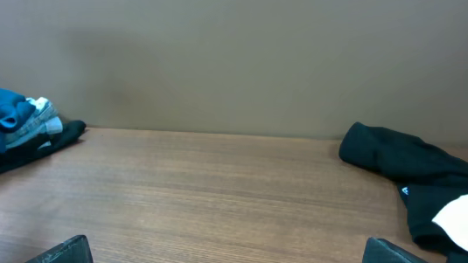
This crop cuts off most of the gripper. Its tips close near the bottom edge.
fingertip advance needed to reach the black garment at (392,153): 32.6 cm
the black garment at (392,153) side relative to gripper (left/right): right
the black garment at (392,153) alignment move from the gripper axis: right: 24.5 cm, down: 12.0 cm
